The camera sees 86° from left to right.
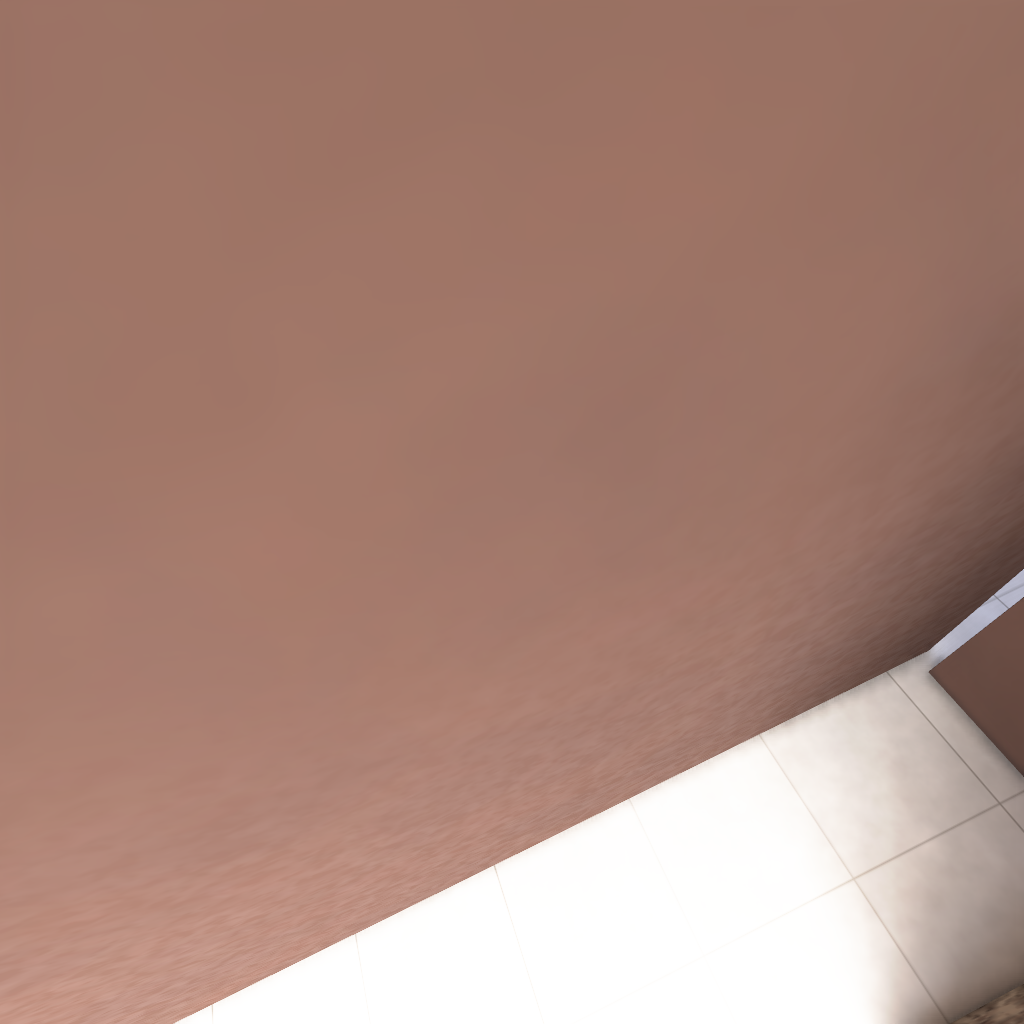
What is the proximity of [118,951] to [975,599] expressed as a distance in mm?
1850

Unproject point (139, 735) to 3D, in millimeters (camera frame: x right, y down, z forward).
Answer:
(-278, 167, 408)

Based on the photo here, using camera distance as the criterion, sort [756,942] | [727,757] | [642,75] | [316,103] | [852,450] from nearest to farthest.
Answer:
[316,103] < [642,75] < [852,450] < [756,942] < [727,757]

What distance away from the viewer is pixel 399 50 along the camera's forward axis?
0.174 m

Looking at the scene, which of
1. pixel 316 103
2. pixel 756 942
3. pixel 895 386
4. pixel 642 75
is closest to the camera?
pixel 316 103

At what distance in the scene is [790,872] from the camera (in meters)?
1.485

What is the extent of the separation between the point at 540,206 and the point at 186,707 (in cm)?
41.0

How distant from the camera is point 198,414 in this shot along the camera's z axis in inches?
9.40

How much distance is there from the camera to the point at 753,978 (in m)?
1.384

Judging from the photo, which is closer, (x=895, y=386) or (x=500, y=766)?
(x=895, y=386)

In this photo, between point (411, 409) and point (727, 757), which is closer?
point (411, 409)

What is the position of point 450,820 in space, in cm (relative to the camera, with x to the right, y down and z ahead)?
(-11.1, 55.8, 99.0)

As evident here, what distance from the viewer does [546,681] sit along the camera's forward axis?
0.645 metres

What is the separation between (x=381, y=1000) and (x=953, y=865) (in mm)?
1573

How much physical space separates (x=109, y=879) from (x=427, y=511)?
1.995 feet

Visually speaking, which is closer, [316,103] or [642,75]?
[316,103]

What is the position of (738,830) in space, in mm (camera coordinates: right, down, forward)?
(646, 909, 1561)

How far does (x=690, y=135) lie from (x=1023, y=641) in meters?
1.637

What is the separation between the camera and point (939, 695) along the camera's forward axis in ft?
5.392

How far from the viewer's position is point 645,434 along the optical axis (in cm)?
36.7

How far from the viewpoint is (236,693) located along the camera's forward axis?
1.361 ft

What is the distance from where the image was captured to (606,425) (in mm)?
345

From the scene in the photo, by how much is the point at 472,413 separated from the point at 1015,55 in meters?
0.308
